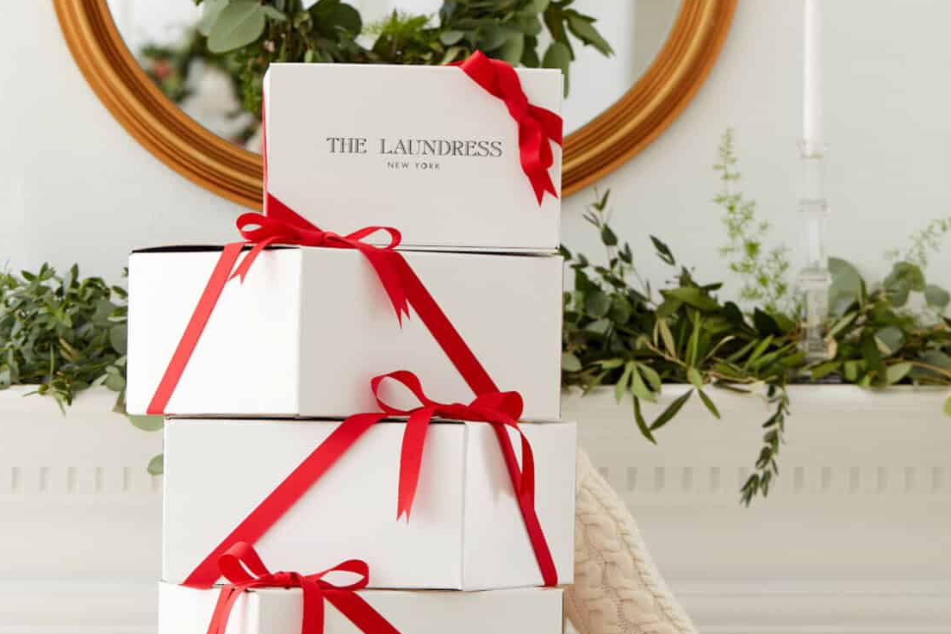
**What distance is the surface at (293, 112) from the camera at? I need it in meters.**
The camera is 1.83 metres from the surface at (293, 112).

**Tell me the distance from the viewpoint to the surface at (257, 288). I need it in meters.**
The depth is 1.80 metres.

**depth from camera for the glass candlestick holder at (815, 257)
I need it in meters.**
I'd estimate 2.49 metres.

